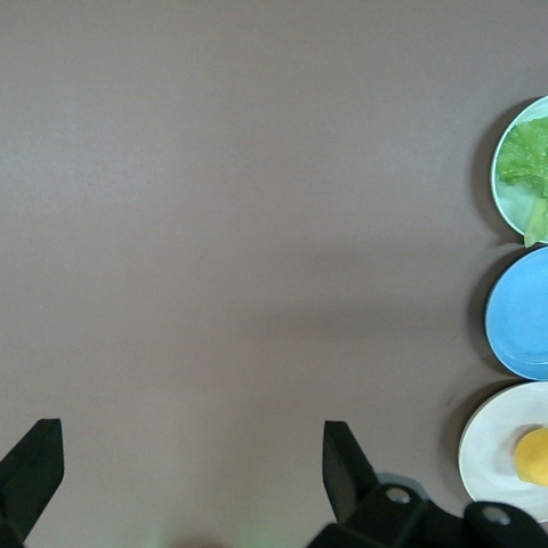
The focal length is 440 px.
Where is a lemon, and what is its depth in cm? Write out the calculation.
Pixel: (545, 456)
Endpoints: (545, 427), (545, 486)
Size in pixels = 486 - 427 = 59 px
Physical size ~ 8.1 cm
Depth = focal length * physical size / size in pixels = 440 * 8.1 / 59 = 60.4 cm
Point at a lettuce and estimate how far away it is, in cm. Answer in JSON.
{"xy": [542, 169], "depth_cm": 58.3}
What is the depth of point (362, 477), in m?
0.115
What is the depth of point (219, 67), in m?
0.574
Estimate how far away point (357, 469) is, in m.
0.118
